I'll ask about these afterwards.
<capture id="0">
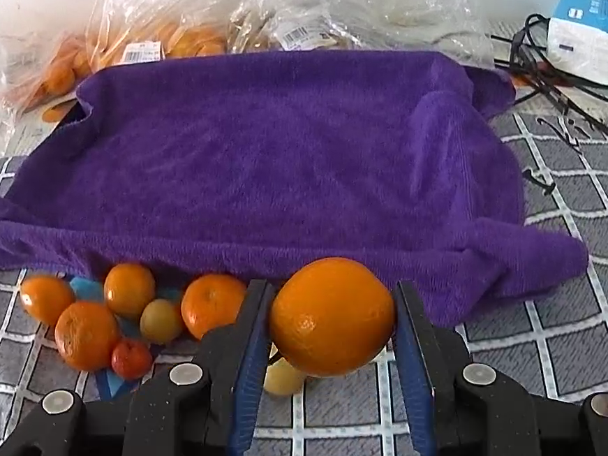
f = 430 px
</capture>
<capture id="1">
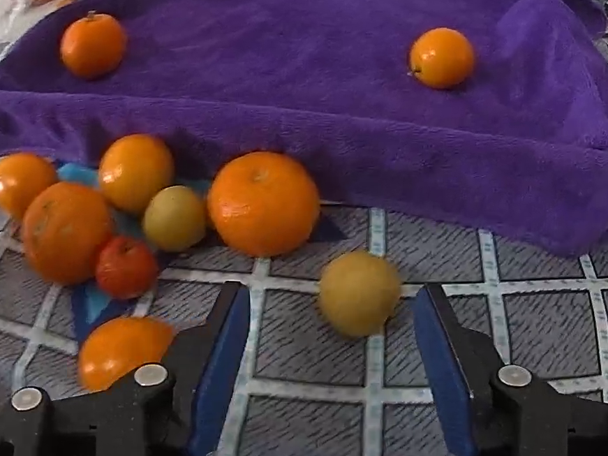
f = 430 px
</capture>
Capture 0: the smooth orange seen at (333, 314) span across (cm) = 3
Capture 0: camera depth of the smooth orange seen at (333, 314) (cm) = 10
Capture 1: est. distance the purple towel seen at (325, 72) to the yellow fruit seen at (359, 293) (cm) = 14
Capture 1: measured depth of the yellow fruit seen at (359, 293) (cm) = 13
